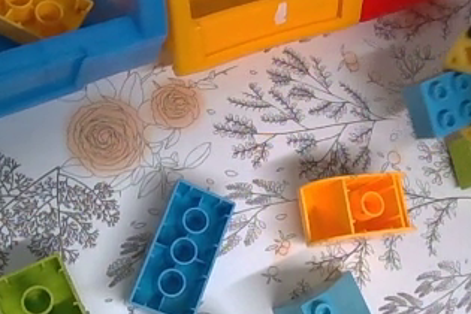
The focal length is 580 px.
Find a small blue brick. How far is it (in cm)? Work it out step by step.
Location: (449, 102)
Endpoints: (449, 72), (470, 125)
Size in pixels = sqrt((470 - 449)^2 + (125 - 72)^2) = 57 px
Real size ≈ 3.3 cm
Distance from the camera = focal length * real size / size in pixels = 580 * 3.3 / 57 = 33.6 cm
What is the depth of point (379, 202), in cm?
30.6
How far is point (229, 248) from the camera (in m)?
0.31
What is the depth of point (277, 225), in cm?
32.4
